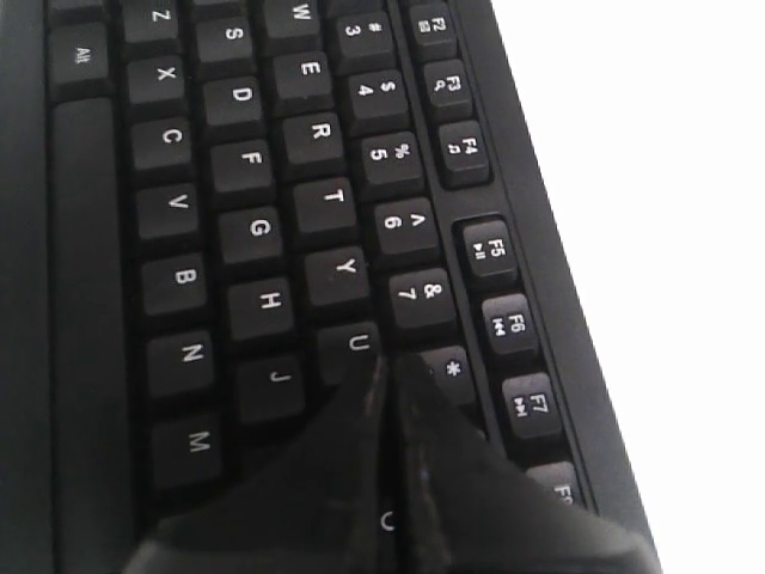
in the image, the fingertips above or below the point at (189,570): Above.
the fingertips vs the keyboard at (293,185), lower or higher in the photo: Lower.
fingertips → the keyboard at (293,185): 6.5 centimeters.
